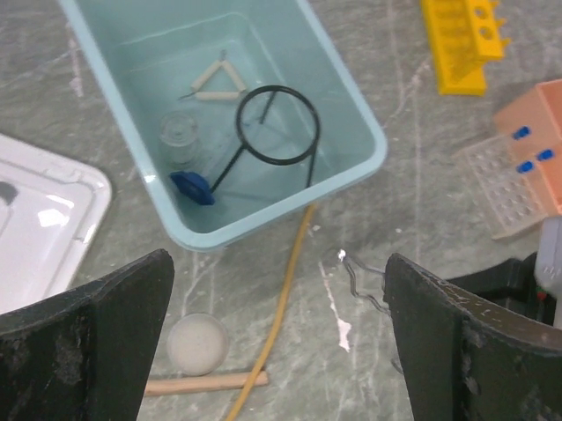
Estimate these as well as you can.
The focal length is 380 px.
- How far do I shift left or right to line up with the lid at 15,201? Report lengths in metres.
- 0.294 m to the left
- Which side of the fingers is the stick at 210,383 on, and how far over? Report lengths in metres.
- 0.081 m to the left
- Distance the end effector must still advance to come level with the stick at 210,383? Report lengths in metres.
- 0.029 m
- How far does the hand need to go straight ahead to be even with the lid at 15,201? Report lengths in metres.
- 0.181 m
